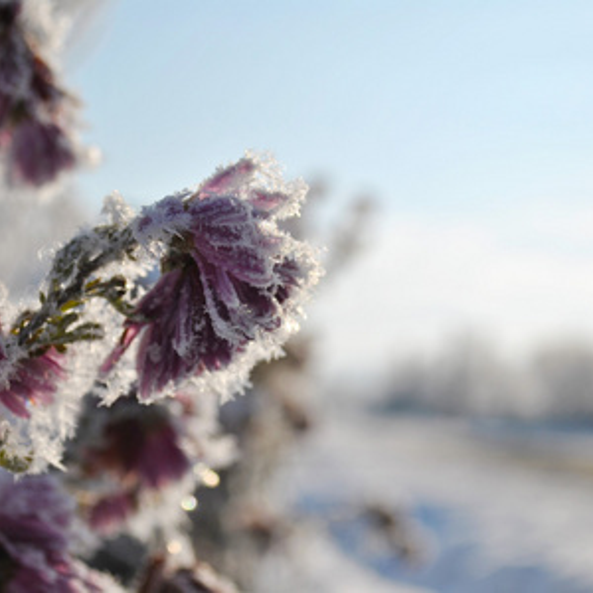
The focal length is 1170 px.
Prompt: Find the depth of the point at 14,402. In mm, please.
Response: 228 millimetres.

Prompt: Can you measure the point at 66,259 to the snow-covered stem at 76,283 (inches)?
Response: 0.2 inches.

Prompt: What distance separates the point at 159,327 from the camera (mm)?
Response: 225 millimetres.

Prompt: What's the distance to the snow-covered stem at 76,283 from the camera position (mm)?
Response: 212 millimetres.

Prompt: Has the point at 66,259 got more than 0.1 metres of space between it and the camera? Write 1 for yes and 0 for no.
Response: 1

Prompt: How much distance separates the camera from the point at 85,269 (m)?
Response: 0.212 metres.

